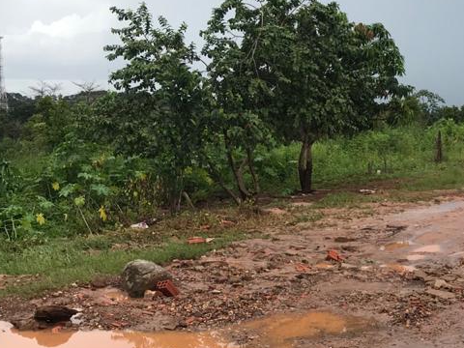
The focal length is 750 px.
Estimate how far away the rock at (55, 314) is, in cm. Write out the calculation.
Edges: (33, 318), (78, 312)
True size ≈ 39.5 cm
Apparent size = sqrt((78 - 33)^2 + (318 - 312)^2) = 45 px
Depth = focal length * true size / apparent size = 750 * 39.5 / 45 = 658.3 cm
